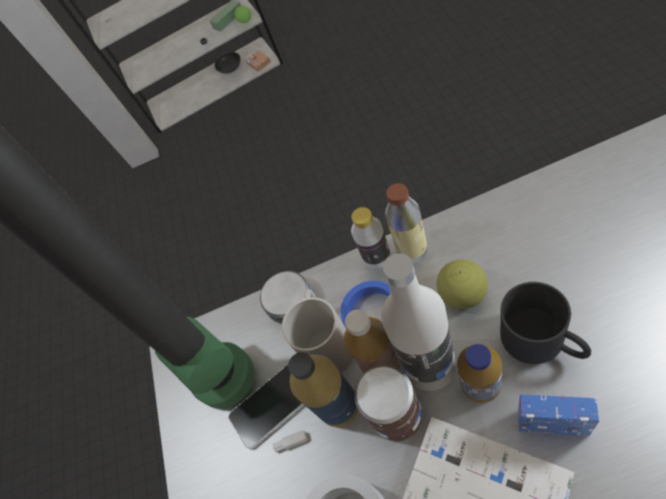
camera range to the bottle near (322, 388) - 64.8 cm.
the point at (311, 308) range from camera - 77.4 cm.
depth margin the point at (4, 417) over the mug near (538, 322) - 90.7 cm.
the point at (222, 344) range from camera - 74.7 cm.
sensor-to-point at (620, 439) distance - 66.2 cm.
depth of the point at (468, 267) - 76.3 cm.
more distant: the point at (20, 498) or the point at (399, 213) - The point at (20, 498).
est. distance the mug near (538, 322) to the point at (620, 439) - 17.9 cm.
